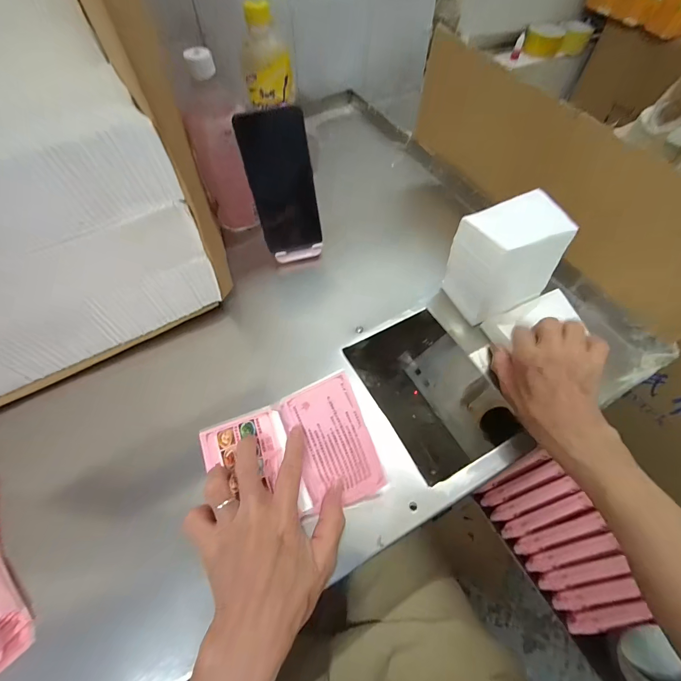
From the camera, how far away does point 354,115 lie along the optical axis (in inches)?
26.52

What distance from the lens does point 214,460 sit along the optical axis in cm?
32.5

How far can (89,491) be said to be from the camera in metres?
0.556

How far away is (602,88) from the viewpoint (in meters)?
0.878

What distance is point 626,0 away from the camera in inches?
30.24

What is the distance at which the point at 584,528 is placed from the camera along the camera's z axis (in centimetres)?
33.7

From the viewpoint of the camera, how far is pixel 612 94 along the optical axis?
2.834 ft

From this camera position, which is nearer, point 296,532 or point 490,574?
point 296,532

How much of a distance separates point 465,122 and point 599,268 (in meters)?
0.268

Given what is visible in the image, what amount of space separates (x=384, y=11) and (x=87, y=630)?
1.220 metres

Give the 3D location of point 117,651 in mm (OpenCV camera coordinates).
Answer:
(-402, 560, 602)

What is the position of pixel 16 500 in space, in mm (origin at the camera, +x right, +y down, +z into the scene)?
(-437, 215, 451)

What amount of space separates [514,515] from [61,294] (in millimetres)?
522

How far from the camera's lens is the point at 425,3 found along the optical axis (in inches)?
24.95

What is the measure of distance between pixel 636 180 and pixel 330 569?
0.454 meters

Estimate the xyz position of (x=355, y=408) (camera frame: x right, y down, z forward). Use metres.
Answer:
(0.015, 0.068, 0.335)

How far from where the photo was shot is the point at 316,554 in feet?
0.857

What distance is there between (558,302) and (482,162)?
22.8cm

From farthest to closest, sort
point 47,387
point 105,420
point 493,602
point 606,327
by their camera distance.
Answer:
point 493,602, point 105,420, point 606,327, point 47,387

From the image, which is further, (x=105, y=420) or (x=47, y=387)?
(x=105, y=420)

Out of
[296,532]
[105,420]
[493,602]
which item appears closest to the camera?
[296,532]

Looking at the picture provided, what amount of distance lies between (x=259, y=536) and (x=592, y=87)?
128.8 centimetres

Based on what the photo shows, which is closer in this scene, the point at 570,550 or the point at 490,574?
the point at 570,550
